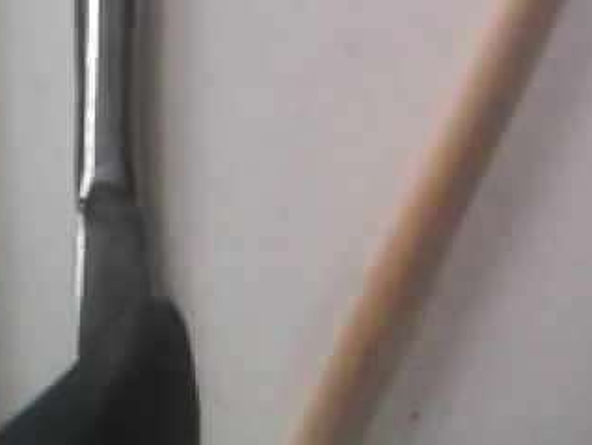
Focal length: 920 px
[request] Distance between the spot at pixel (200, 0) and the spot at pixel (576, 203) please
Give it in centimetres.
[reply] Looks like 7.2 cm.
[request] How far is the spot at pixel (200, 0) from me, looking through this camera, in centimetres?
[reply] I'd say 15.8 cm.
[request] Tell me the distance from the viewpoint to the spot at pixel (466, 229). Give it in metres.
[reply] Maybe 0.151 m.
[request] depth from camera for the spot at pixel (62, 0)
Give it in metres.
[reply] 0.164 m from the camera.
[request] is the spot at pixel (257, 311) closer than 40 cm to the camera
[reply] yes
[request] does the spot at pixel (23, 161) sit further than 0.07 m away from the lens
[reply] yes
